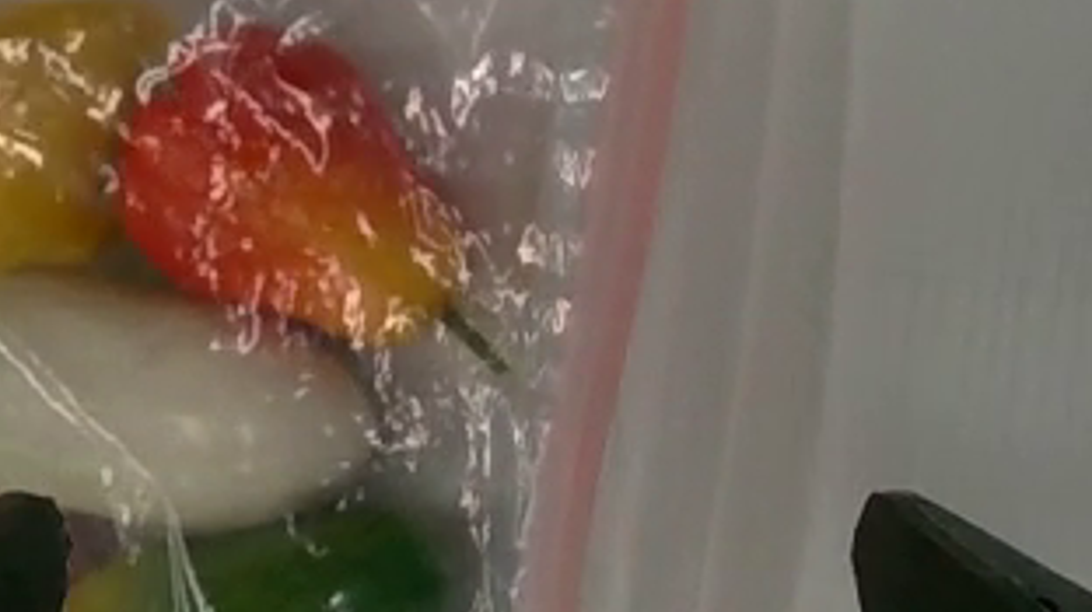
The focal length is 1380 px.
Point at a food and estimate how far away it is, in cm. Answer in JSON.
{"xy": [134, 407], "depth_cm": 29.1}
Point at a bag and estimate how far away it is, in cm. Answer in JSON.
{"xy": [229, 246], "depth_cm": 29.6}
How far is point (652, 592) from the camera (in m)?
0.290
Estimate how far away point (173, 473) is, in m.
0.290
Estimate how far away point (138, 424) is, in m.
0.290
